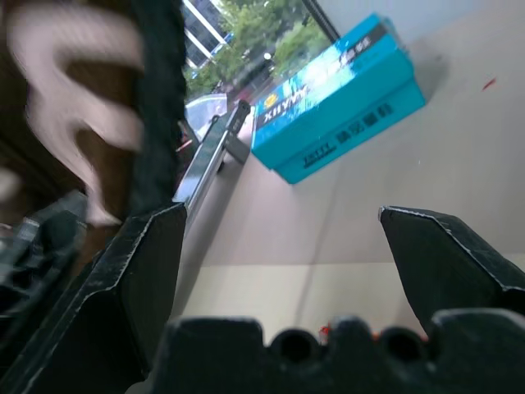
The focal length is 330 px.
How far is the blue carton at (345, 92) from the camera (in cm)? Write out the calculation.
True size ≈ 22.0 cm
Opposite edges: (252, 150), (407, 54)
Size in the image = √((407 − 252)² + (150 − 54)²) = 182 px
Depth = focal length × true size ÷ size in the image = 330 × 22.0 ÷ 182 = 39.9 cm
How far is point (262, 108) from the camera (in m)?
0.53
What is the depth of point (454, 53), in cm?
42.7
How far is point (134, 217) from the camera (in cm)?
7.7
